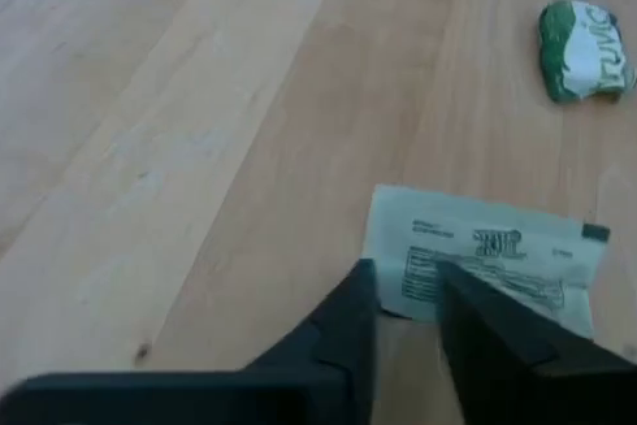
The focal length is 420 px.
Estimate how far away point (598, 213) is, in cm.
11.9
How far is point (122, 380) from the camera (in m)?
0.035
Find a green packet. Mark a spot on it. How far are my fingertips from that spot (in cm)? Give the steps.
Where the fingertips would meet: at (402, 275), depth ≈ 11.0 cm
Green packet: at (586, 68), depth ≈ 12.9 cm
Forward = object depth - fingertip depth = 12.9 - 11.0 = 1.9 cm
Right of the fingertips ≈ 5.9 cm
Down from the fingertips ≈ -6.0 cm
Total distance = √(forward² + right² + down²) = √(1.9² + 5.9² + (-6.0)²) = 8.6 cm
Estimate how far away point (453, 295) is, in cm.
8.8
